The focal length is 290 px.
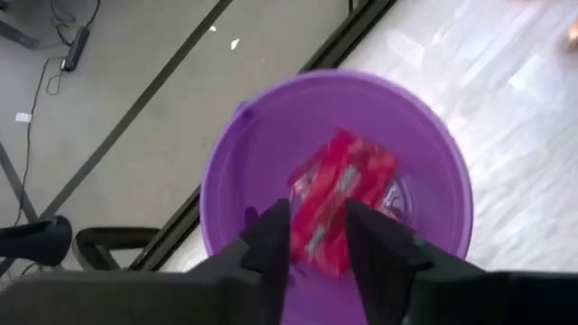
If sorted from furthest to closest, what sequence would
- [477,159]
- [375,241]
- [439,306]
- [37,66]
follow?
[37,66] > [477,159] > [375,241] > [439,306]

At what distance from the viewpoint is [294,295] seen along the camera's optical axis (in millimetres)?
182

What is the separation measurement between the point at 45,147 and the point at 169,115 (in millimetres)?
881

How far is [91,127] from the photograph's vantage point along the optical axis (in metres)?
1.600

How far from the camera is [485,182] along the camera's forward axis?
0.232 metres

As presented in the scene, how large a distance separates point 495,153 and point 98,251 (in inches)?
15.11

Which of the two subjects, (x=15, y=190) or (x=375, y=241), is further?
(x=15, y=190)

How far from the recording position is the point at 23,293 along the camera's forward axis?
0.036 metres

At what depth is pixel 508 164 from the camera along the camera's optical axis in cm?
22.9

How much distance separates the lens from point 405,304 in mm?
61

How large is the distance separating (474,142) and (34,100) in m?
2.375

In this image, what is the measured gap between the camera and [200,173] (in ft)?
4.297

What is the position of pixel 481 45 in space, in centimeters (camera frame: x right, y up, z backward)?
(16.6, 10.4, -25.2)

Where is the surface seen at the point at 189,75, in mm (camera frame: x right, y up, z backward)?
(-507, 448, -1449)

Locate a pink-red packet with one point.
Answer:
(341, 200)

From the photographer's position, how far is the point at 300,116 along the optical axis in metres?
0.200

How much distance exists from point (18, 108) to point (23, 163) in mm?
395

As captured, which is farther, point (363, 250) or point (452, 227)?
point (452, 227)
